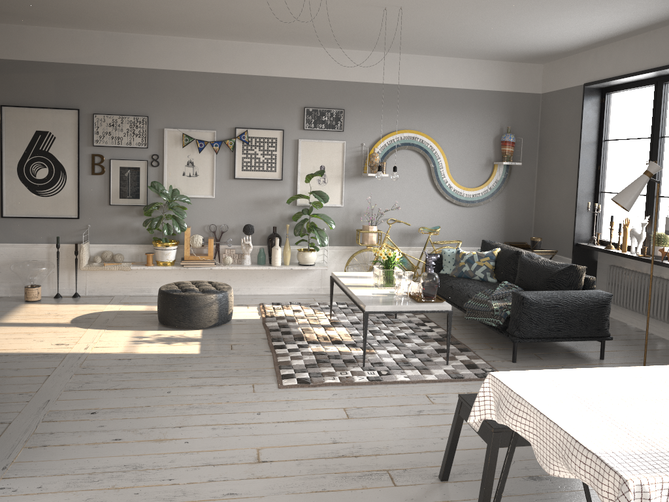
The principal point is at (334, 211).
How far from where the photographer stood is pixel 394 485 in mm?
2886

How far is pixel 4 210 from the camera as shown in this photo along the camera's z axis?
6.41 metres

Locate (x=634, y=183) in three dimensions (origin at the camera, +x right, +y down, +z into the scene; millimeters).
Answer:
(2293, -215, 4415)

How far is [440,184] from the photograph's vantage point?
734cm

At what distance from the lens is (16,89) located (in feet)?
20.9

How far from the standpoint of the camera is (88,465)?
2970 millimetres

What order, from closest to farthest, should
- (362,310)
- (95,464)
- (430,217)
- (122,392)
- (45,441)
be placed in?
(95,464) → (45,441) → (122,392) → (362,310) → (430,217)

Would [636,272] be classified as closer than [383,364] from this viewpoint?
No

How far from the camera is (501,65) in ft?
24.3

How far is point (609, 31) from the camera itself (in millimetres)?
5698

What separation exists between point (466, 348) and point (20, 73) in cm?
550

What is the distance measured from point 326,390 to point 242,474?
3.99 ft

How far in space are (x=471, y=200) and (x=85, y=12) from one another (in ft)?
16.1

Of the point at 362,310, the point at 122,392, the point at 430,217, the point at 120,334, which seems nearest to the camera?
the point at 122,392

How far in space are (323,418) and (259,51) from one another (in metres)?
4.57

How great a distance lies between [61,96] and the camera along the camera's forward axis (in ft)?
21.2

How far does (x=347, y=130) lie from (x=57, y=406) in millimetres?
4519

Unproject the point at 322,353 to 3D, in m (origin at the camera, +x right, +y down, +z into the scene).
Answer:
(-0.10, 1.18, 4.82)

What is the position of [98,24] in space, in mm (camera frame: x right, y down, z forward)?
(-2508, -1990, 6155)

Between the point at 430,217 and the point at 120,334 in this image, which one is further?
the point at 430,217

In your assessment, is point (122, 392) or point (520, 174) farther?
point (520, 174)

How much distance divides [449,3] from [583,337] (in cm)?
306

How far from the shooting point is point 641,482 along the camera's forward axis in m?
1.51
